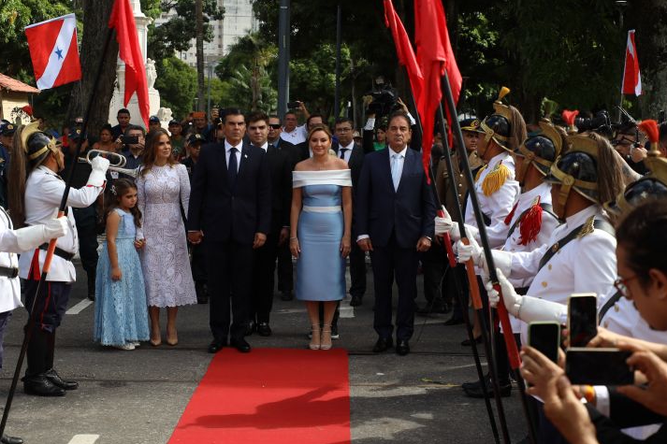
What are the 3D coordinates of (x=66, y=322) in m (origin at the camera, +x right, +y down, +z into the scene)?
(-2.63, 0.99, 9.79)

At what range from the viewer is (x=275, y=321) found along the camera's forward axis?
10048 millimetres

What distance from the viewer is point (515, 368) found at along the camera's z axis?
4.26m

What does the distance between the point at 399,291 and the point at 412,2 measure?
1808 centimetres

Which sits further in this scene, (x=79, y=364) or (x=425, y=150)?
(x=79, y=364)

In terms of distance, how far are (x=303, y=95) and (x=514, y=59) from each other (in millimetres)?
42271

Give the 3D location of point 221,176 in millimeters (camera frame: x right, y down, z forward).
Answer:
(-978, -399, 8656)

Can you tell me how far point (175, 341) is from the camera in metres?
8.81

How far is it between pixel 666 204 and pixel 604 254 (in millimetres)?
1715

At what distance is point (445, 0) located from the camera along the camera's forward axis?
2604 cm

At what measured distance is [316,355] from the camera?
8520 millimetres

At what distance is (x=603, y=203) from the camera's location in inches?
170

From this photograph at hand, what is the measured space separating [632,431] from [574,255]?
3.61ft

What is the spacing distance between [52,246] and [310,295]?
3221 mm

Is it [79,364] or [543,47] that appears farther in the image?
[543,47]

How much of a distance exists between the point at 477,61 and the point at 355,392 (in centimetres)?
2733

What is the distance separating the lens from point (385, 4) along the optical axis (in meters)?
6.14

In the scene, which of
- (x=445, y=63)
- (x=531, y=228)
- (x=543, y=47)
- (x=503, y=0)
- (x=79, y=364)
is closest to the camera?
(x=445, y=63)

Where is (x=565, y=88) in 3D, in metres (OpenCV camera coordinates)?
(4.83, -2.78, 20.70)

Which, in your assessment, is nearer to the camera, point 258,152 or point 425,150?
point 425,150

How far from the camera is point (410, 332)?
28.0 ft

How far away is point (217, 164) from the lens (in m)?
8.66

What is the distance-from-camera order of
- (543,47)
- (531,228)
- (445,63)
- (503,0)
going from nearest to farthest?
(445,63) < (531,228) < (543,47) < (503,0)
